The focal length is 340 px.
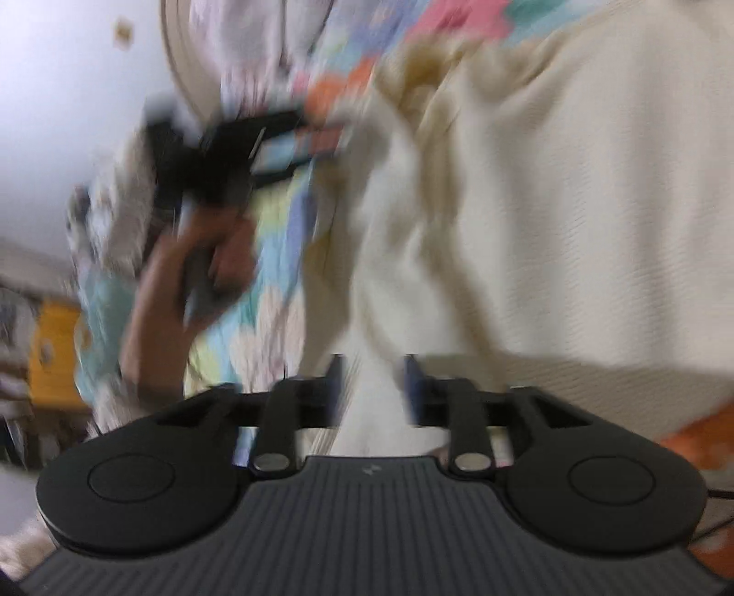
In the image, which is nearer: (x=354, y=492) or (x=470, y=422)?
(x=354, y=492)

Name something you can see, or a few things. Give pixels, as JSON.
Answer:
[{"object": "plain pale wall", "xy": [69, 115]}]

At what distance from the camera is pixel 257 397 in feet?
0.287

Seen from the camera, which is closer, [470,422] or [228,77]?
[470,422]

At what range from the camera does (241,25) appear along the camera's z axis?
1.427 ft

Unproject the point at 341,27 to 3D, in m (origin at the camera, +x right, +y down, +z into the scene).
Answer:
(-0.054, -0.472, 0.451)

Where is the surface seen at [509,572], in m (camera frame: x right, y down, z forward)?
(0.019, 0.038, 0.033)

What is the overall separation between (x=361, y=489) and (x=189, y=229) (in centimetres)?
23.0

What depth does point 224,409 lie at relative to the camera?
0.076 meters

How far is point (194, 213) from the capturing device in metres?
0.227

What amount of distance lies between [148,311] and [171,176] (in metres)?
0.101

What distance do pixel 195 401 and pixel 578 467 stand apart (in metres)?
0.092

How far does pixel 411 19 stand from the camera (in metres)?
0.375

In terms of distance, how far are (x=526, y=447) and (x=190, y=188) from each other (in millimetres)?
264

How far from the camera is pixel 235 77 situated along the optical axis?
19.64 inches

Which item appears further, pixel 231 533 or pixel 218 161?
pixel 218 161

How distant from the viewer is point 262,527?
42 millimetres

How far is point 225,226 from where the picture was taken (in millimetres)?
235
